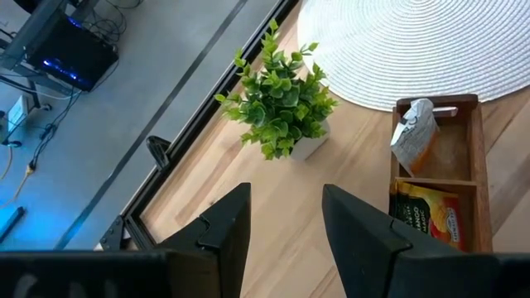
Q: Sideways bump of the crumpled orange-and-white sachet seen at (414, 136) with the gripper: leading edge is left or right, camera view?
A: Right.
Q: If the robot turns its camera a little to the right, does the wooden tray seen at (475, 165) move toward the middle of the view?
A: Yes.
